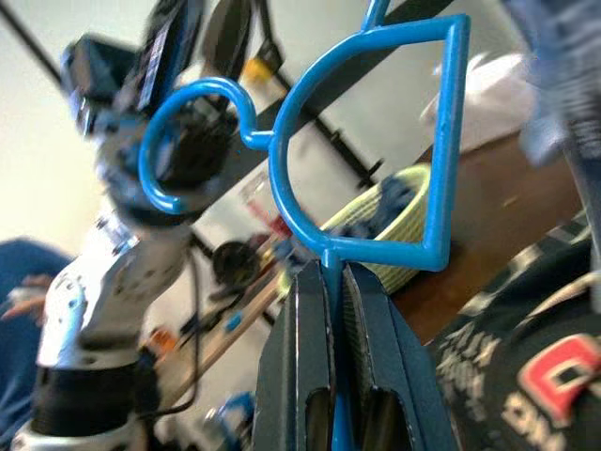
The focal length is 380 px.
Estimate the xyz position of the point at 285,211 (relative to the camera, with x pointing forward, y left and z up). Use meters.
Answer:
(0.111, 0.005, 0.001)

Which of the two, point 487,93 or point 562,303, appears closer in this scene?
point 562,303

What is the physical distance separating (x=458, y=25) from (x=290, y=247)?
536 millimetres

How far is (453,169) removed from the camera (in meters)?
0.10

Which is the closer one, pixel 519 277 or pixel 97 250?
pixel 97 250

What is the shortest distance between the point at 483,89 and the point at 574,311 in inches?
21.85

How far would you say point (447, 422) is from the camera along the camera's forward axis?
6.3cm

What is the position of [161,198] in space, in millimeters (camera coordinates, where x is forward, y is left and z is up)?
(147, 55, 6)

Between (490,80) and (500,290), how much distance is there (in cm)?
50.3

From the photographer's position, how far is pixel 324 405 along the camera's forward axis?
6.4 centimetres

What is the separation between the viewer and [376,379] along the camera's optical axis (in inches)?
2.54

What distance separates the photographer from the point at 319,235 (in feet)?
0.34

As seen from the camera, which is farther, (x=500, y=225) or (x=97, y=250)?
(x=500, y=225)

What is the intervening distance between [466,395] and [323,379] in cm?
30.1

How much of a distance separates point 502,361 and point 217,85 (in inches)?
10.76

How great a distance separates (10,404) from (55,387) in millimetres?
904

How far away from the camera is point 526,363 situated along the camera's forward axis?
0.26 meters

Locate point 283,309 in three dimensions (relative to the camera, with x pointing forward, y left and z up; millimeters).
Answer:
(84, 4, -21)

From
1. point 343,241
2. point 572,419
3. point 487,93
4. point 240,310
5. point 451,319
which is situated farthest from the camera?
point 240,310

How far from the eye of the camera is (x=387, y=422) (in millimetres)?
64

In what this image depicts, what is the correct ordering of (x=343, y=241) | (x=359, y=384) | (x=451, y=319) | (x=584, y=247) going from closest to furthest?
(x=359, y=384) → (x=343, y=241) → (x=584, y=247) → (x=451, y=319)

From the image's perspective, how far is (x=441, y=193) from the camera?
0.10 m

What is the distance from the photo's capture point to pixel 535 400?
243 mm
